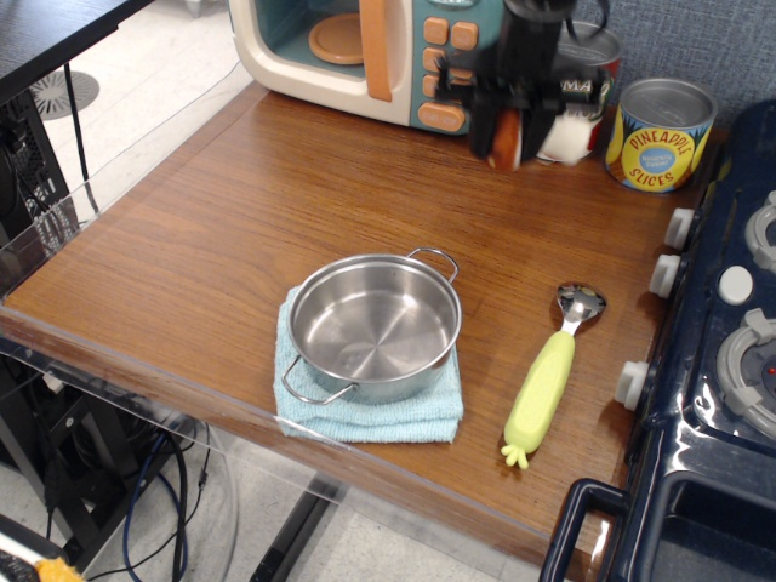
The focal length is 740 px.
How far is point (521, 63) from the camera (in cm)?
42.0
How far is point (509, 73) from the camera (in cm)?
42.6
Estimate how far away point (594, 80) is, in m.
0.43
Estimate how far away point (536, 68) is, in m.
0.42
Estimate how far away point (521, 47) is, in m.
0.41
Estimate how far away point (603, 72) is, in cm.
43.4
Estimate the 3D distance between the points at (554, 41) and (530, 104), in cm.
5.0
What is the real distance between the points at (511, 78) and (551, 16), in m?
0.05
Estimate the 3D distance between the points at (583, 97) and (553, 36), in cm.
5.6
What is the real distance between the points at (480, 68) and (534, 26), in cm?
4.2
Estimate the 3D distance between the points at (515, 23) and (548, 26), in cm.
1.8
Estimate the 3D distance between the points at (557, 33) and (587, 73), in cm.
4.1
